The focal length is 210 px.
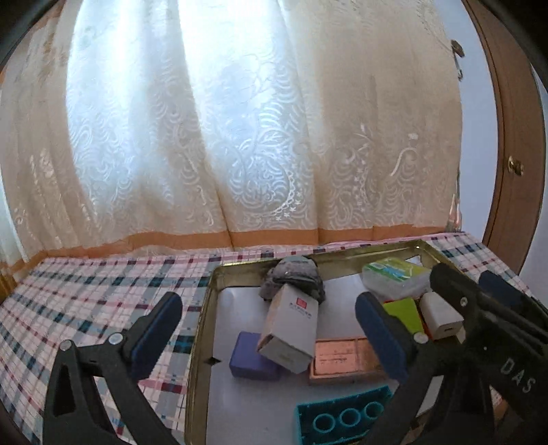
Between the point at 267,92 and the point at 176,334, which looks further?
the point at 267,92

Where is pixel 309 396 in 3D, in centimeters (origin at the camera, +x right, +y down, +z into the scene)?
(3.3, 12.9, 12.7)

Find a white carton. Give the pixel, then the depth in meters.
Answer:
(291, 329), 0.144 meters

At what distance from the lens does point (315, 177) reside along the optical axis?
0.303 meters

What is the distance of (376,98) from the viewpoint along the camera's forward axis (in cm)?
22.6

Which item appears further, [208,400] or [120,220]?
[120,220]

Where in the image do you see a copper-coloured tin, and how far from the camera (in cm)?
[342, 358], 14.1 cm

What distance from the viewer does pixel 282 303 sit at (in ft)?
0.544

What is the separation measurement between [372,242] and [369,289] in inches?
5.62

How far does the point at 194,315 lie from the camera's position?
226 millimetres

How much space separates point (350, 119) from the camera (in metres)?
0.252

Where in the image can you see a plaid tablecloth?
(85, 294)

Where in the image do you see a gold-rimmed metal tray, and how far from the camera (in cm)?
[201,329], 15.5 cm

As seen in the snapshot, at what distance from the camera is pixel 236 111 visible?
0.245 m

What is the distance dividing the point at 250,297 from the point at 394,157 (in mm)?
293

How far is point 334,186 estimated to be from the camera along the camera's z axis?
0.307 meters

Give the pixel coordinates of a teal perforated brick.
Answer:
(342, 415)

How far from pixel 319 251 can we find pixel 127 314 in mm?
301

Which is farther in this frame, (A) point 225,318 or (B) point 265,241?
(B) point 265,241

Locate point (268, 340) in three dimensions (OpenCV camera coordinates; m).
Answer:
(0.000, 0.074, 0.133)

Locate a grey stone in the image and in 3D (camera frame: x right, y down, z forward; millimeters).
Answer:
[295,277], at (26, 42, 199)

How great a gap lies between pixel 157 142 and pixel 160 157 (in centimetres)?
2.4

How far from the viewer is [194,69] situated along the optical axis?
0.706 feet
